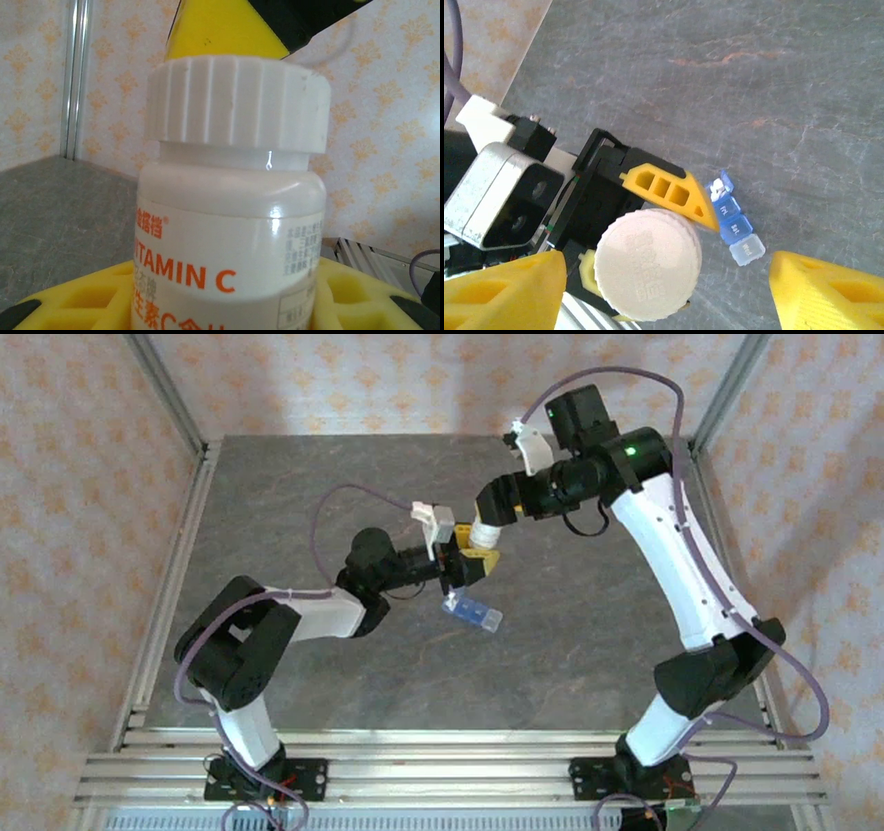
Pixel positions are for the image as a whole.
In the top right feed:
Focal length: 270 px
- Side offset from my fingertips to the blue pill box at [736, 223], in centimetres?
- right by 9.1 centimetres
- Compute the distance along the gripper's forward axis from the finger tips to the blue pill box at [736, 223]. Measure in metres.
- 0.213 metres
